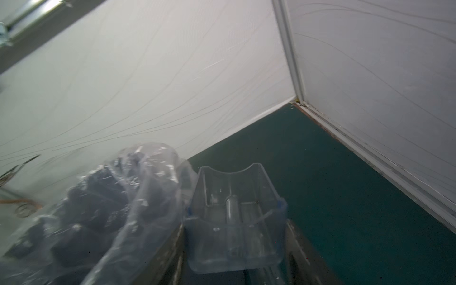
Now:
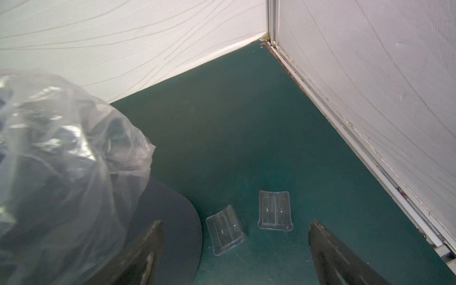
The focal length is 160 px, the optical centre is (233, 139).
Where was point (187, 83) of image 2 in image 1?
[231, 144]
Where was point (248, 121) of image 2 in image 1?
[284, 171]
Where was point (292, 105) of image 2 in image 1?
[326, 152]
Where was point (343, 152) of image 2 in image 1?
[393, 195]
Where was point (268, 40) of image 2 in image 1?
[298, 102]
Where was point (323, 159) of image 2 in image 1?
[370, 203]
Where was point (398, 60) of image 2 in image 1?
[415, 99]
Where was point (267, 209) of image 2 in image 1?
hidden
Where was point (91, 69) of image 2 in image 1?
[166, 142]
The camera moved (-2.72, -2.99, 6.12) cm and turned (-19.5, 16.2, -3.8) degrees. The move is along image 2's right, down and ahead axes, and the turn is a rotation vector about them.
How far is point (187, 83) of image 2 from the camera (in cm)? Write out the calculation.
Same point in image 1: (231, 144)
Lens distortion: small
Without the rotation = (231, 144) rotated by (19.5, -16.2, 3.8) degrees = (184, 85)
Disparity in x = 184 - 187 = -3 px, too small to triangulate
Depth by eye ~ 54.3 cm
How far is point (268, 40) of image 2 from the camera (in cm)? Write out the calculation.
Same point in image 1: (298, 102)
Lens distortion: small, but non-square pixels can throw off triangulation
Depth by eye ~ 59.7 cm
